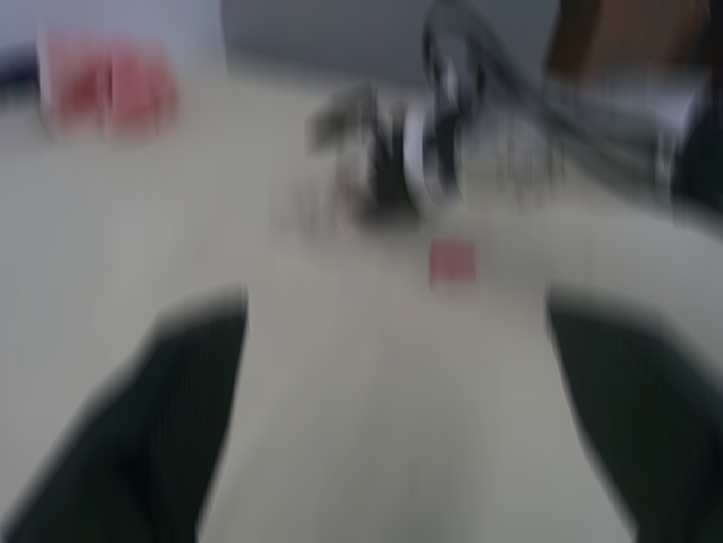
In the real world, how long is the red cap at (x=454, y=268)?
End to end, the red cap at (x=454, y=268) spans about 3.7cm.
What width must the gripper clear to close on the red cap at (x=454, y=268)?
A gripper closing on the red cap at (x=454, y=268) needs an opening of about 2.5cm.
